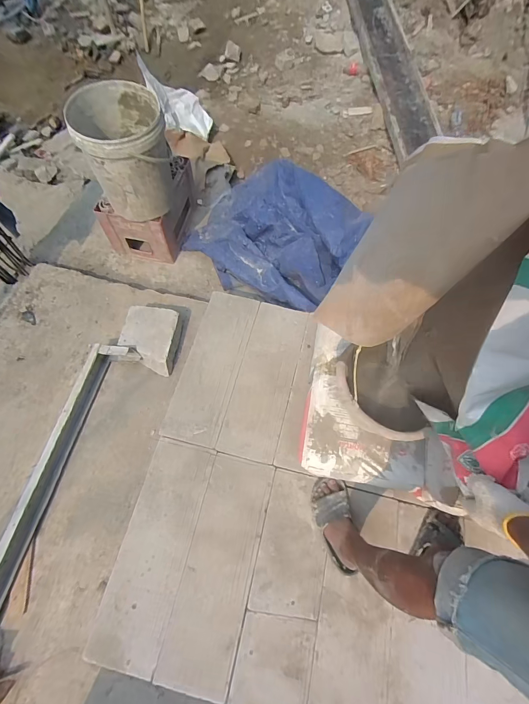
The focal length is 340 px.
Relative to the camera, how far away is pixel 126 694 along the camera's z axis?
93.3cm

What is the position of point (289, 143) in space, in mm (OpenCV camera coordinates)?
(164, -1383, 2258)

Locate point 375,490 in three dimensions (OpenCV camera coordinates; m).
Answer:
(0.355, 0.441, 1.086)

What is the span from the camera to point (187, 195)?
1871 millimetres

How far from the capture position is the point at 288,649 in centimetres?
91.8

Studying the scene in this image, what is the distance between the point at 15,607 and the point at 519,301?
1.452m

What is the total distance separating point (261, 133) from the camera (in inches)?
89.74

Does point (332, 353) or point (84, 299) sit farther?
point (84, 299)

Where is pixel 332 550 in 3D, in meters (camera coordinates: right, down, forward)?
(0.197, 0.575, 0.987)

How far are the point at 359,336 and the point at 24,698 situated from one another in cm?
132.8

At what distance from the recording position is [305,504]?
1.065 m

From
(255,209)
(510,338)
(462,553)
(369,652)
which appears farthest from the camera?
(255,209)

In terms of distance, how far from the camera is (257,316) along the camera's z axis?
1.340 m

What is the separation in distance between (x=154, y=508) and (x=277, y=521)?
376 mm

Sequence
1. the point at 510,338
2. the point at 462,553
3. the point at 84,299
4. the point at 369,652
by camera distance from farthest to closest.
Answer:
the point at 84,299 > the point at 369,652 > the point at 462,553 > the point at 510,338

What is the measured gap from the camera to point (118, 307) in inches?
57.14

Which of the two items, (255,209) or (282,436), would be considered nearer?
(282,436)

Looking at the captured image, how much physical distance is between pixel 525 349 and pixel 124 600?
44.10 inches

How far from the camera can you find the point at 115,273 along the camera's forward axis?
5.421ft

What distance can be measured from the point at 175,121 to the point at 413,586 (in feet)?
8.317

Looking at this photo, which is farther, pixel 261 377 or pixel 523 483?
pixel 261 377

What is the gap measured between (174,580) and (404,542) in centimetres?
68.4

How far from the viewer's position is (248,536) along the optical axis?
1023 mm
